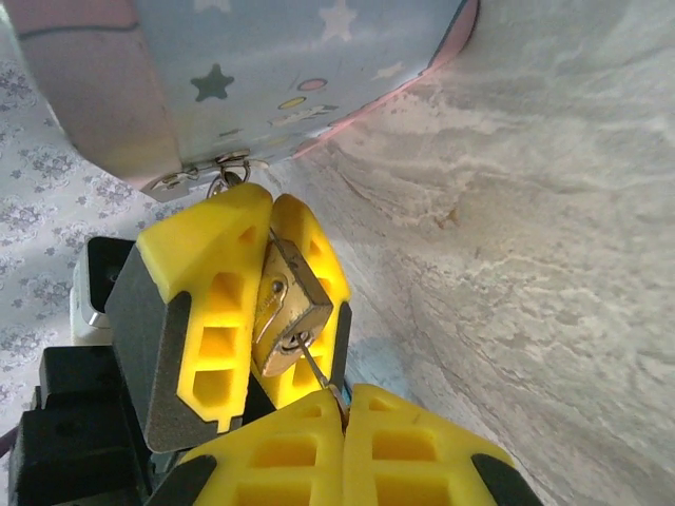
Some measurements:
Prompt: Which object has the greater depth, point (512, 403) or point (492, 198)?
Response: point (512, 403)

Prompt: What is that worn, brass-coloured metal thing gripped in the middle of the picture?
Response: A padlock

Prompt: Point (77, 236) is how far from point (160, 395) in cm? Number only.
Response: 62.3

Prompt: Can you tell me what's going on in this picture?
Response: Yellow gripper fingers hold a brass padlock with a thin metal piece in its keyhole, next to a pastel container with a metal latch, on a grey stone-like surface.

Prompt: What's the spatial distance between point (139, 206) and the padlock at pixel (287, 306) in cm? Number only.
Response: 61.2

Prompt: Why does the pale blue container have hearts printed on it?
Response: Those are stars, not hearts.

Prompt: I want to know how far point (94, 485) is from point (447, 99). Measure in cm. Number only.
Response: 13.9

